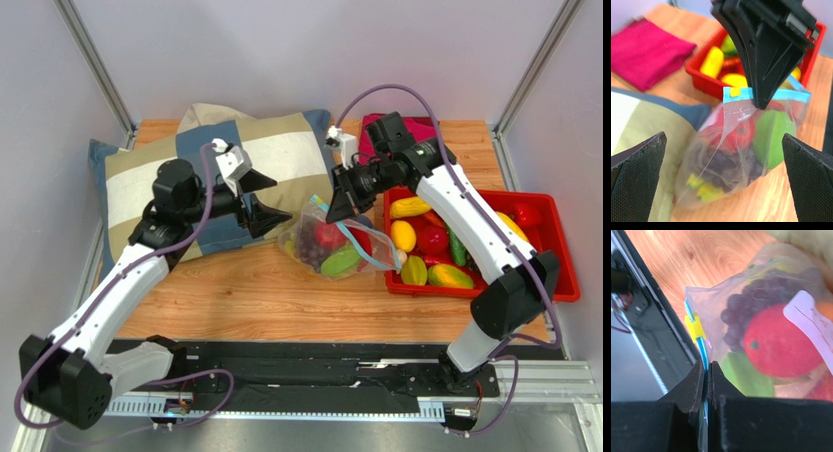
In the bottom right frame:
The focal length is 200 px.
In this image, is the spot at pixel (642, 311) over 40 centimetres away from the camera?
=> yep
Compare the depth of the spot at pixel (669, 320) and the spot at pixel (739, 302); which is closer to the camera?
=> spot at pixel (739, 302)
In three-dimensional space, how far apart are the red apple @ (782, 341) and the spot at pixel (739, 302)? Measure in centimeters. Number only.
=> 6.2
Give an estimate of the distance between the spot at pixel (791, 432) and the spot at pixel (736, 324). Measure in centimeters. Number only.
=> 19.0
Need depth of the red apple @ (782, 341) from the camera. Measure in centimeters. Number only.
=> 19.9
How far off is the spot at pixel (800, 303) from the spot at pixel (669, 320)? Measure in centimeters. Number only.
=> 35.9
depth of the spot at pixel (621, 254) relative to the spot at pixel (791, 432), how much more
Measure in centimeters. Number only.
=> 48.7
